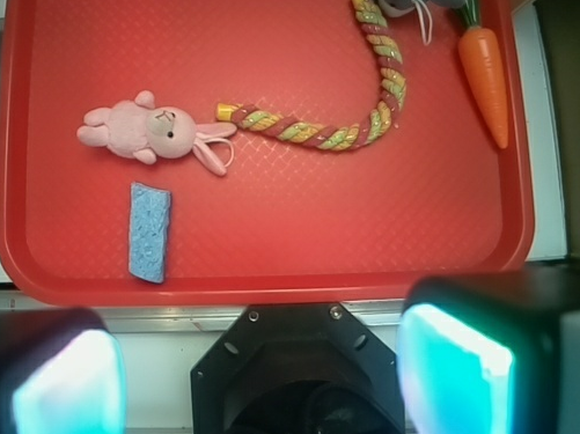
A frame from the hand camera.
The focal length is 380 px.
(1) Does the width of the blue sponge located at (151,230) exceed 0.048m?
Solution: No
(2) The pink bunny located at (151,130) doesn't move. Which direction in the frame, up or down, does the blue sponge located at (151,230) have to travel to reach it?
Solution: Up
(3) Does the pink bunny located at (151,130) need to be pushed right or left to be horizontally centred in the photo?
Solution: Right
